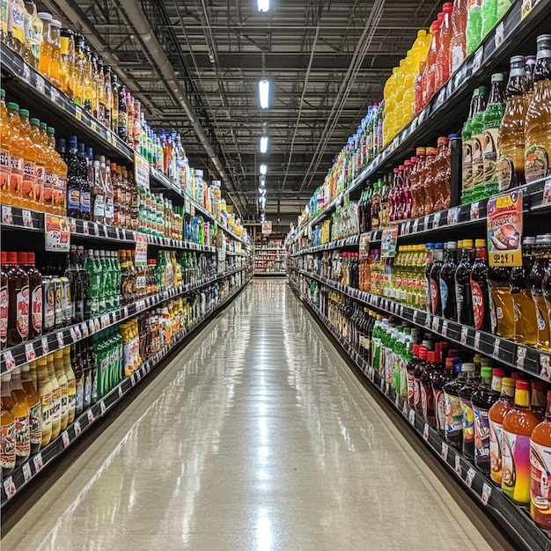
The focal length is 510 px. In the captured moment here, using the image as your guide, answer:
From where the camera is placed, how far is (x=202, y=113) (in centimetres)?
1509

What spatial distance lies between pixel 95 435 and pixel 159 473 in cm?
69

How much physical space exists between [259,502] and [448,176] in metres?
1.66

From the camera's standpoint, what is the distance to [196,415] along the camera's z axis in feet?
10.8

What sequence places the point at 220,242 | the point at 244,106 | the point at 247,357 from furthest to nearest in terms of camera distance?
the point at 244,106, the point at 220,242, the point at 247,357

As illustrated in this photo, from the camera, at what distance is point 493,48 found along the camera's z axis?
171 cm

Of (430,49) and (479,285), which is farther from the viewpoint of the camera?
(430,49)

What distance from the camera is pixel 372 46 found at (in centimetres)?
1086

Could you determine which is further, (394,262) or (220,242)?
(220,242)

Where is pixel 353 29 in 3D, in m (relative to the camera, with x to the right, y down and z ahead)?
(1.45, -4.58, 9.46)

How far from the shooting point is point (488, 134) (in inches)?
75.2

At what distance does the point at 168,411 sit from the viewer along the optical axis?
11.0 feet

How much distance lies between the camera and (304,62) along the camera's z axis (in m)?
10.7

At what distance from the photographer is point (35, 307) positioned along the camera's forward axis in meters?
2.06

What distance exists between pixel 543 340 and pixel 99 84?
2.65 m

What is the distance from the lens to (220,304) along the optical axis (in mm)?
9797

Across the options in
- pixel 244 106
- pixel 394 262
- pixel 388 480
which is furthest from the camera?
pixel 244 106

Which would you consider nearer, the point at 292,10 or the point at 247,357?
the point at 247,357

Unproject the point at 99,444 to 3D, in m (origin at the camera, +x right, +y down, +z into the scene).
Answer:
(-0.95, 0.91, 2.73)

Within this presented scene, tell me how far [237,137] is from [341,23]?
8.71 metres

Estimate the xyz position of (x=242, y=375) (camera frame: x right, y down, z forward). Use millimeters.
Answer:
(-291, 880, 4480)

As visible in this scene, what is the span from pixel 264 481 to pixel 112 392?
3.82 feet

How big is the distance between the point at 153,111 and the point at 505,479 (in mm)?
14839
